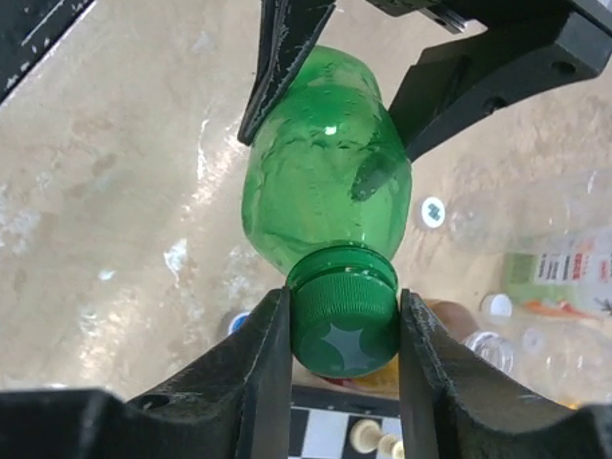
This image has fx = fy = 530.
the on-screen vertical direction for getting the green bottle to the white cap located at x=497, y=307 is down
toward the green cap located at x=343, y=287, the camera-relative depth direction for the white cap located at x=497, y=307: closer
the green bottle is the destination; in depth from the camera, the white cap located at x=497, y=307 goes closer
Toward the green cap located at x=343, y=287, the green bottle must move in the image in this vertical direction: down.
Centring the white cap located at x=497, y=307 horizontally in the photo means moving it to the left.
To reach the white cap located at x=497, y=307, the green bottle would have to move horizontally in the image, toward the right.
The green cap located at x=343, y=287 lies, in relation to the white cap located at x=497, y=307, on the left side of it in the image.
